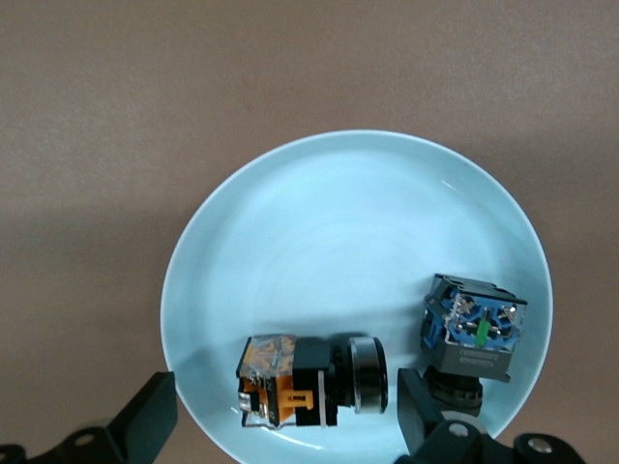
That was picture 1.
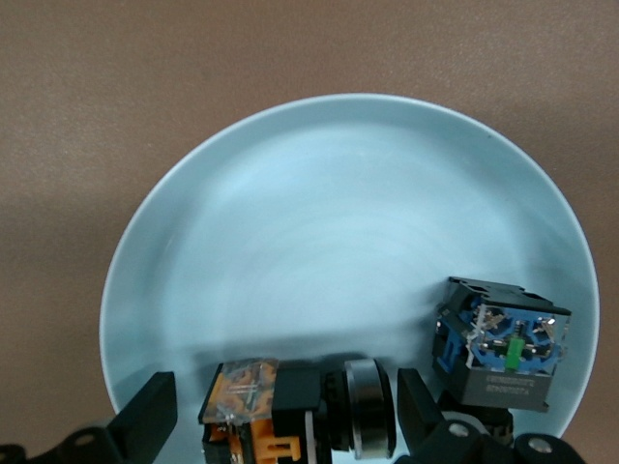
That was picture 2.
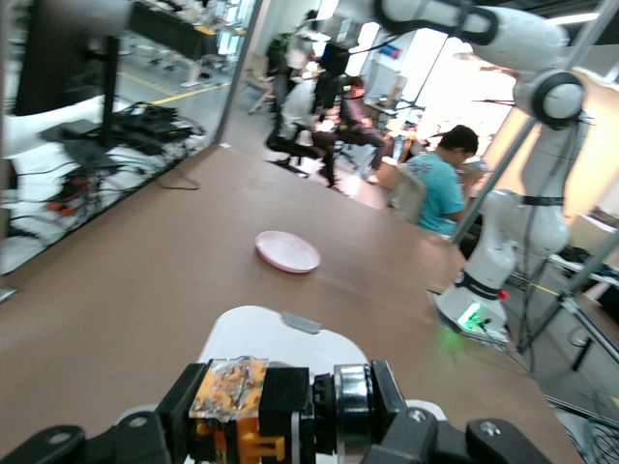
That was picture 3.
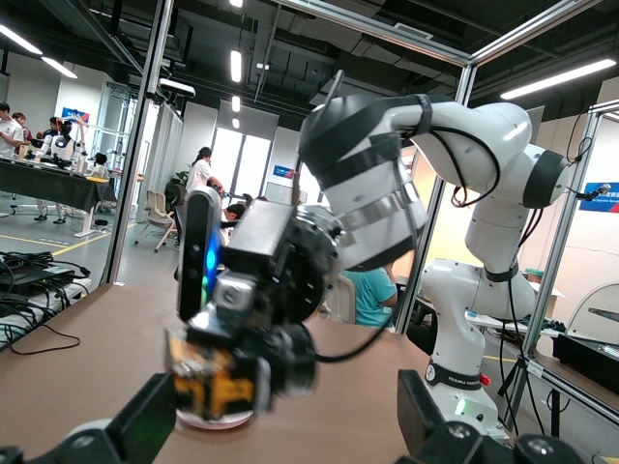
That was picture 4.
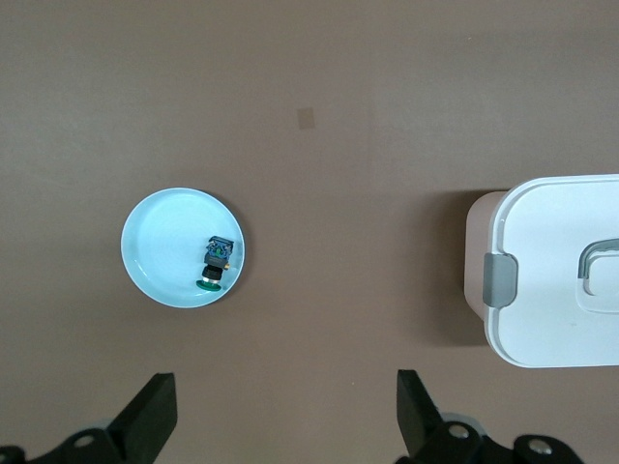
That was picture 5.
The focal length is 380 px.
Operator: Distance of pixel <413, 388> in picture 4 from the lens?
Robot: About 13.1 centimetres.
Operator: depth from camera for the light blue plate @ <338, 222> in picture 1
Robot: About 18.3 centimetres.
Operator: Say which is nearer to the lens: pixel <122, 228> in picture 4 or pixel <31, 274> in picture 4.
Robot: Pixel <31, 274> in picture 4.
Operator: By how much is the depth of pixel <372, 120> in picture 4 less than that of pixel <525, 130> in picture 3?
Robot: 107.8 centimetres.
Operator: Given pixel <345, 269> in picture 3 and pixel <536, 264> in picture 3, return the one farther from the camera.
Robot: Pixel <345, 269> in picture 3.
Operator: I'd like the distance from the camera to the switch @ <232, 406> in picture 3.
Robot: About 12.9 centimetres.
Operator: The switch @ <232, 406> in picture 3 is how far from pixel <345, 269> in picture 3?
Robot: About 100.1 centimetres.
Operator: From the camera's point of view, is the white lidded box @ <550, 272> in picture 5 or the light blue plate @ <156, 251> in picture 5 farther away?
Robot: The light blue plate.
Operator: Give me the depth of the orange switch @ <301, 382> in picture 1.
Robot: About 16.3 centimetres.
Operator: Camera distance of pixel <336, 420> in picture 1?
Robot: About 16.4 centimetres.
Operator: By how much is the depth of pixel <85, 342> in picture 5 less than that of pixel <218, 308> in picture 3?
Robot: 15.9 centimetres.
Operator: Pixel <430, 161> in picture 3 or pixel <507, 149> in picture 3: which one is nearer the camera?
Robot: Pixel <507, 149> in picture 3.
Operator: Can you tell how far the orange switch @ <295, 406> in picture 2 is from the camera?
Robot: About 12.6 centimetres.
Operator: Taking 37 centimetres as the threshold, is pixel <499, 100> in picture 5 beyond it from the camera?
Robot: Yes.
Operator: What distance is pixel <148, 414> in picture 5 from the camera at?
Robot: About 12.5 centimetres.
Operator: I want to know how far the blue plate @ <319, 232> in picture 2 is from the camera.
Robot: About 14.5 centimetres.
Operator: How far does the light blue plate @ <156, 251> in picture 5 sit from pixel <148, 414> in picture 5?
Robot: About 49.1 centimetres.
